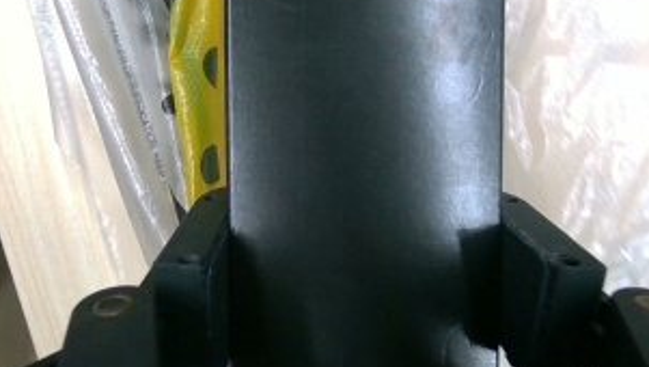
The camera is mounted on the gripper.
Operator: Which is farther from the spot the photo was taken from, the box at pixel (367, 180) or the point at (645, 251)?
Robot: The point at (645, 251)
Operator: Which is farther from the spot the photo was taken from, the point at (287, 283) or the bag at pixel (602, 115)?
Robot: The bag at pixel (602, 115)
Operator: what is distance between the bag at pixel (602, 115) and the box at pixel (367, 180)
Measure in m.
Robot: 0.157 metres
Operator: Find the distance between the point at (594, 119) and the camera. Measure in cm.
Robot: 19.7 centimetres
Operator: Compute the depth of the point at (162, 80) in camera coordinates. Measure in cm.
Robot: 18.8 centimetres
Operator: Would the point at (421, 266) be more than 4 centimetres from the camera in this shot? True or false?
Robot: True
